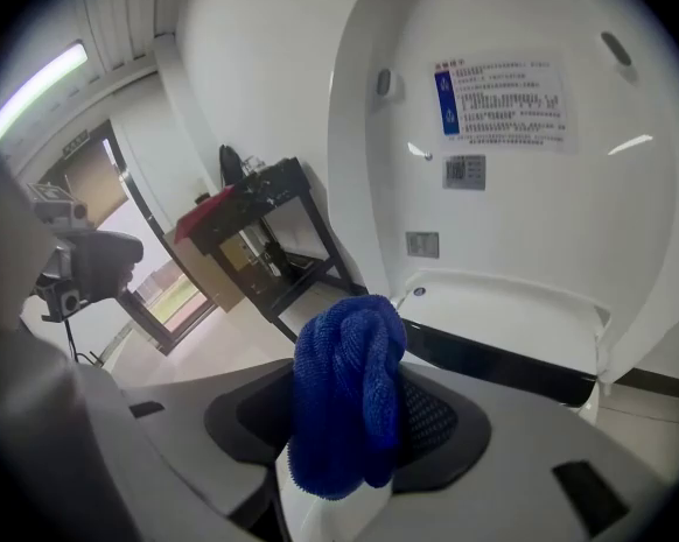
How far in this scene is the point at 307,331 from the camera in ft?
0.312

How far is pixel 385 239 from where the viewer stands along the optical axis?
274mm

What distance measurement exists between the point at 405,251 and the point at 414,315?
105 millimetres

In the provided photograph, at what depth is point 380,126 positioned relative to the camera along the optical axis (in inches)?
7.33

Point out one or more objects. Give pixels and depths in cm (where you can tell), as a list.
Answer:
- lid (522, 167)
- blue cloth (349, 392): 7.6 cm

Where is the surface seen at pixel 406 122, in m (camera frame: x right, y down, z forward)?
(0.080, -0.181, 0.167)

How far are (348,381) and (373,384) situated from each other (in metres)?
0.012

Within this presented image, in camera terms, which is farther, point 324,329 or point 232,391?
point 324,329

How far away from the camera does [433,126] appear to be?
150mm

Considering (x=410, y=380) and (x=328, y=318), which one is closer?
(x=410, y=380)

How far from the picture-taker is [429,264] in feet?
0.809

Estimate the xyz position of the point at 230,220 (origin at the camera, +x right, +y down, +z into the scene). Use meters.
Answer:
(-0.443, -0.200, 0.638)

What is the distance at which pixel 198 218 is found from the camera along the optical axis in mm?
564

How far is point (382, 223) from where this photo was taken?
0.261m

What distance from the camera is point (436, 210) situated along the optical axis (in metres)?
0.201

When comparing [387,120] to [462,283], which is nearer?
[387,120]

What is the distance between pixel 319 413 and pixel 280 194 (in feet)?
2.568

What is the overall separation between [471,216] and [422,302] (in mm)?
155
